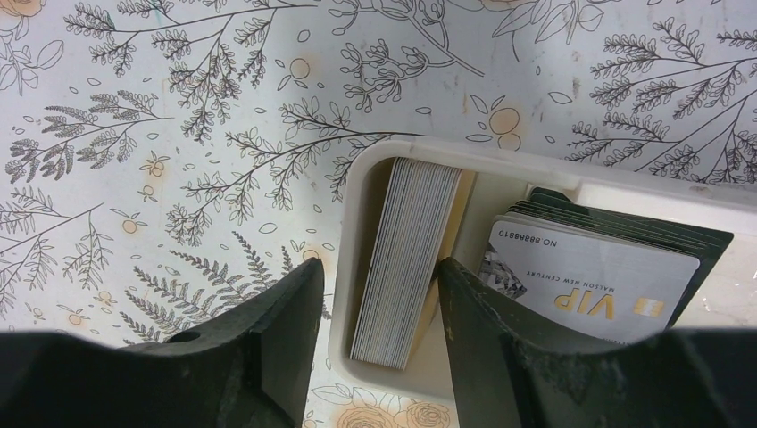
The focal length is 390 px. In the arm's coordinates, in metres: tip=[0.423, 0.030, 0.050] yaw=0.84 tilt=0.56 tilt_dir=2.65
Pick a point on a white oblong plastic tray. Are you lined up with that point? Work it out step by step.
White oblong plastic tray: at (679, 201)
Going straight down, the gripper lands at: (380, 265)
Offset right in the picture ≈ 0.092 m
Offset up in the picture ≈ 0.033 m
Picture right, in the arm's axes = (cos(yaw), sin(yaw)) = (cos(0.84), sin(0.84)) = (0.667, 0.745)
Picture up, in the arm's axes = (-sin(yaw), cos(yaw)) = (-0.745, 0.667)
Move = offset right * picture right + offset up * picture up = 0.092 * (0.667, 0.745) + 0.033 * (-0.745, 0.667) = (0.037, 0.091) m
Target = tip + move = (0.423, 0.030) + (0.037, 0.091) = (0.460, 0.121) m
Length of the move = sqrt(0.037^2 + 0.091^2) = 0.098 m
Lined up (within 0.02 m)? 0.098 >= 0.02, so no
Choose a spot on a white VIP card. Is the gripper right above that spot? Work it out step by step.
White VIP card: at (603, 284)
Going straight down, the gripper lands at: (380, 265)
Offset right in the picture ≈ 0.093 m
Offset up in the picture ≈ -0.017 m
Picture right, in the arm's axes = (cos(yaw), sin(yaw)) = (cos(0.84), sin(0.84)) = (0.667, 0.745)
Picture up, in the arm's axes = (-sin(yaw), cos(yaw)) = (-0.745, 0.667)
Move = offset right * picture right + offset up * picture up = 0.093 * (0.667, 0.745) + (-0.017) * (-0.745, 0.667) = (0.075, 0.058) m
Target = tip + move = (0.423, 0.030) + (0.075, 0.058) = (0.498, 0.088) m
Length of the move = sqrt(0.075^2 + 0.058^2) = 0.095 m
Lined up (within 0.02 m)? 0.095 >= 0.02, so no
